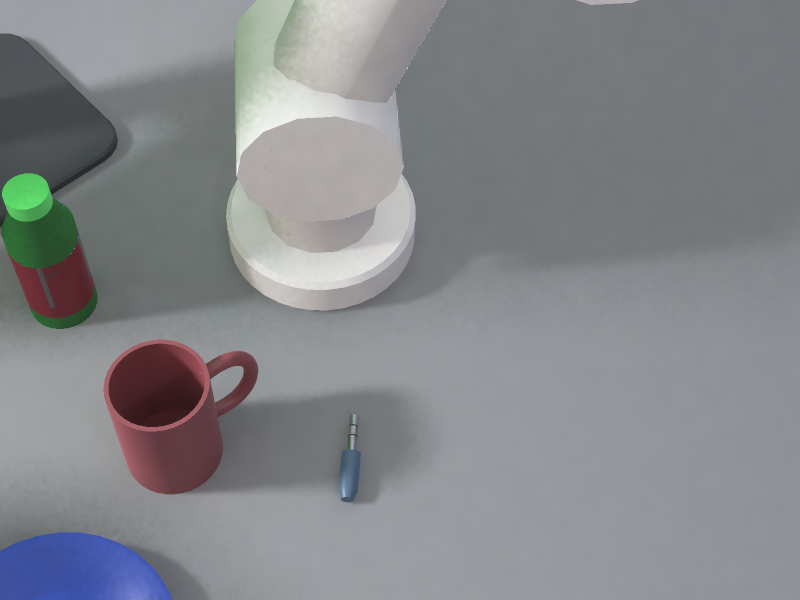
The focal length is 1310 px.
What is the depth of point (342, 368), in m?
0.935
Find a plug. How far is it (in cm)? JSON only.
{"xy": [350, 464], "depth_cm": 87.9}
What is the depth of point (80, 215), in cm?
100.4
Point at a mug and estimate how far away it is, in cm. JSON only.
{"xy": [165, 398], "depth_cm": 89.6}
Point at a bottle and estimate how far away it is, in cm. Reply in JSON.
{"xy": [47, 253], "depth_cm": 87.3}
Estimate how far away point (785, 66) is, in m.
1.106
